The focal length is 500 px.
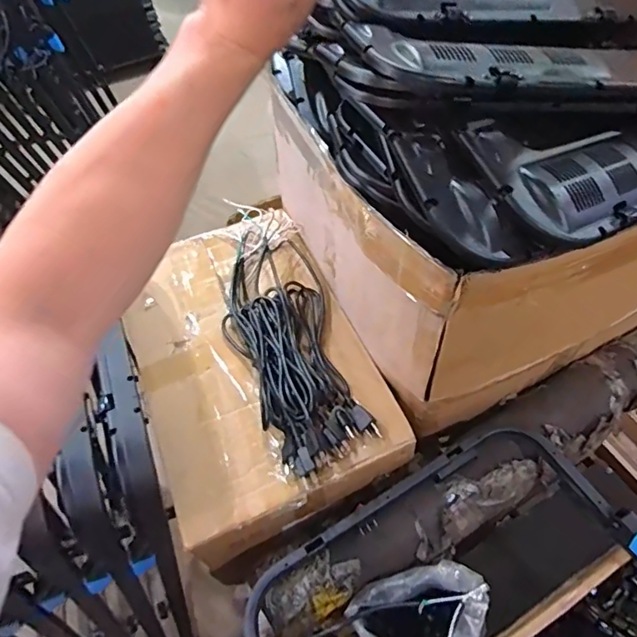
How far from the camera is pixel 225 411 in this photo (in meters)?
0.765

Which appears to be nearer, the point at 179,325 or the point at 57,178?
the point at 57,178

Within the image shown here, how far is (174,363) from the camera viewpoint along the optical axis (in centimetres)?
82.0

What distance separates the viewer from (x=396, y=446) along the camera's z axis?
2.299 ft

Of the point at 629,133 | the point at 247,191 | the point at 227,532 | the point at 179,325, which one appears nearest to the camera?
the point at 629,133

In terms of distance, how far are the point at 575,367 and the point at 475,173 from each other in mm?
493

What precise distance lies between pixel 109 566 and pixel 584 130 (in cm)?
84.5

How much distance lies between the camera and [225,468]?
0.711m

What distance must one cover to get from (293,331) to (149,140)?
48.2 cm

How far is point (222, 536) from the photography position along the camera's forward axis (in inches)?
25.72

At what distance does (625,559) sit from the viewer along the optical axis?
2.151 feet

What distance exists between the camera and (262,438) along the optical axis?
0.725 meters

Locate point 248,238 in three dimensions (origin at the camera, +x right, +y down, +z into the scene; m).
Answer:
(-0.130, -0.149, 0.943)

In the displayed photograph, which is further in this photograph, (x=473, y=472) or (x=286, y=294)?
(x=286, y=294)

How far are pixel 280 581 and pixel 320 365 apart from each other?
30.8 cm

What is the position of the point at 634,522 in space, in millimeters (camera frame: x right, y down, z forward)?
(395, 254, 619)

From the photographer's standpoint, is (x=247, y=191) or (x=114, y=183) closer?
(x=114, y=183)

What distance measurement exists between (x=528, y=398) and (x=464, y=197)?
0.448 meters

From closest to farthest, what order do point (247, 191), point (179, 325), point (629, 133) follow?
1. point (629, 133)
2. point (179, 325)
3. point (247, 191)

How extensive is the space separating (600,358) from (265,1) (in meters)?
0.773

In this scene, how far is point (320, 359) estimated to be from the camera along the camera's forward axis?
2.637ft

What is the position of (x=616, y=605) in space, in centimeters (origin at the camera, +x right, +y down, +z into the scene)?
(45.9, 44.2, 76.7)

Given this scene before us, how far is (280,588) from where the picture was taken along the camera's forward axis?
670 mm
